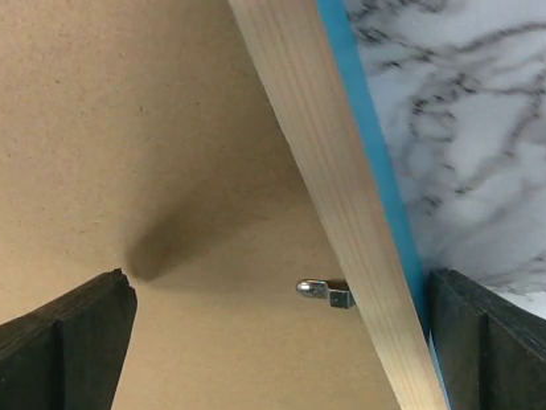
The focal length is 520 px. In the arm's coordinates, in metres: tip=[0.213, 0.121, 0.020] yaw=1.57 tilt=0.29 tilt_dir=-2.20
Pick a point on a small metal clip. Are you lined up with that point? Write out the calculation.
Small metal clip: pixel (336, 291)
Going straight down, the gripper lands at: (284, 267)
Offset right in the image ≈ 0.016 m
Offset up in the image ≈ -0.007 m
Image right, in the arm's axes = (cos(yaw), sin(yaw)) = (cos(1.57), sin(1.57)) = (0.001, 1.000)
Image up, in the arm's axes = (-sin(yaw), cos(yaw)) = (-1.000, 0.001)
Move = offset right × image right + offset up × image up = 0.016 × (0.001, 1.000) + (-0.007) × (-1.000, 0.001) = (0.007, 0.016) m
New position = tip + move = (0.213, 0.121) + (0.007, 0.016) = (0.220, 0.137) m
Length of the move = √(0.007² + 0.016²) = 0.017 m
Lined up (within 0.02 m)? 0.017 < 0.02, so yes
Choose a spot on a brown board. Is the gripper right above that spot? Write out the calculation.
Brown board: pixel (74, 122)
Going straight down, the gripper lands at: (284, 267)
Offset right in the image ≈ -0.054 m
Offset up in the image ≈ 0.043 m
Image right, in the arm's axes = (cos(yaw), sin(yaw)) = (cos(1.57), sin(1.57)) = (0.001, 1.000)
Image up, in the arm's axes = (-sin(yaw), cos(yaw)) = (-1.000, 0.001)
Move = offset right × image right + offset up × image up = -0.054 × (0.001, 1.000) + 0.043 × (-1.000, 0.001) = (-0.043, -0.054) m
New position = tip + move = (0.213, 0.121) + (-0.043, -0.054) = (0.170, 0.067) m
Length of the move = √((-0.043)² + (-0.054)²) = 0.069 m
Lined up (within 0.02 m)? 0.069 ≥ 0.02, so no
